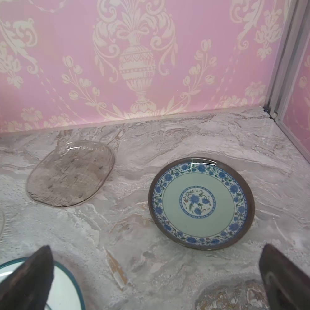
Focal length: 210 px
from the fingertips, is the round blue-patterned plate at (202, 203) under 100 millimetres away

no

